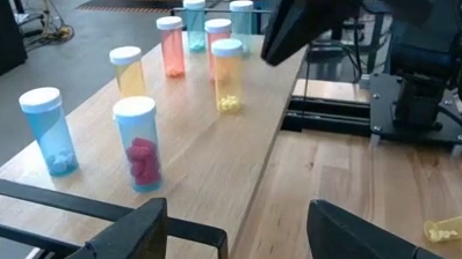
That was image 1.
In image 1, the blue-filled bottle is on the left.
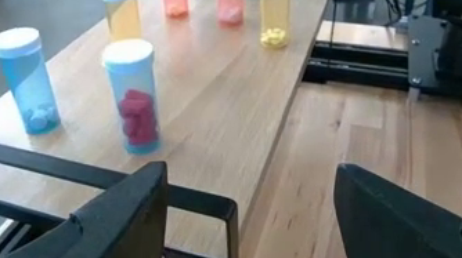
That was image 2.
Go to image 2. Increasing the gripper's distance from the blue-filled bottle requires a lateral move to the right.
